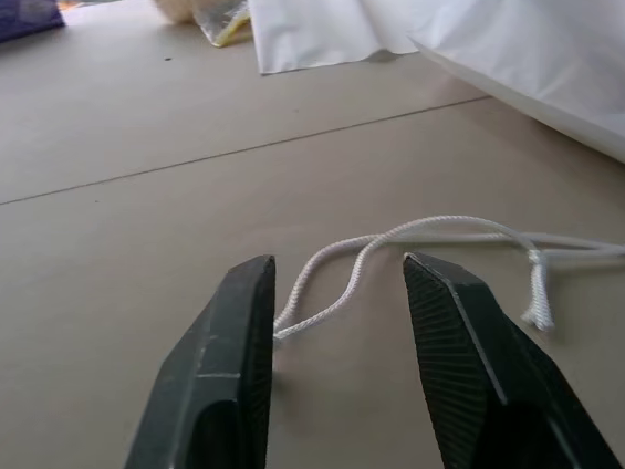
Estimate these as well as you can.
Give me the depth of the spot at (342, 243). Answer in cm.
15.8 cm

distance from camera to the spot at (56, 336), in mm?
138 mm

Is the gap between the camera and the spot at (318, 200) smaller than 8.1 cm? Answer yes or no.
No

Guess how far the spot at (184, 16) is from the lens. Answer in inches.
15.2 in

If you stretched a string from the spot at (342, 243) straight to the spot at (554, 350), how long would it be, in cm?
7.3 cm

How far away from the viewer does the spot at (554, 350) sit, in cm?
12.1 cm

